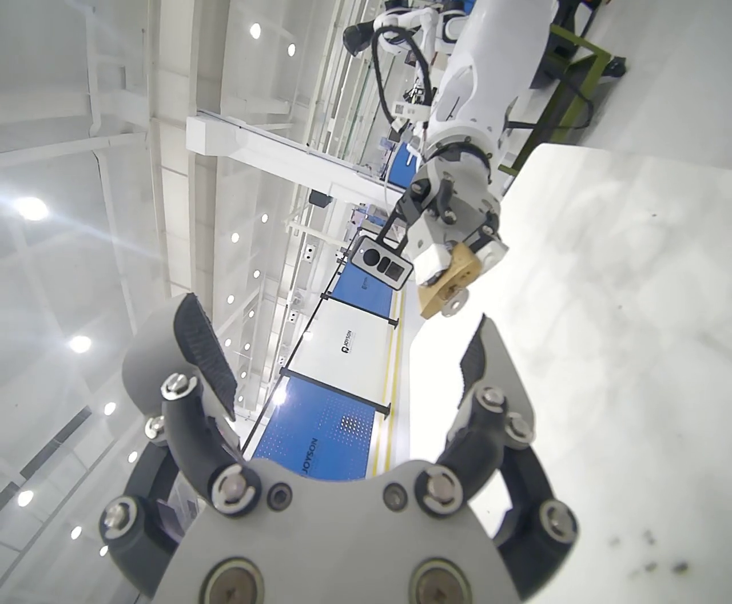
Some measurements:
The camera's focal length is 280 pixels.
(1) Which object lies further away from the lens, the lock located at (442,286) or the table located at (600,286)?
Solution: The table.
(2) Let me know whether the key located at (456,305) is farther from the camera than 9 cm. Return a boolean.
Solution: True
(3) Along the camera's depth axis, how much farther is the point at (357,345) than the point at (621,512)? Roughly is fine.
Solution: 306 cm.
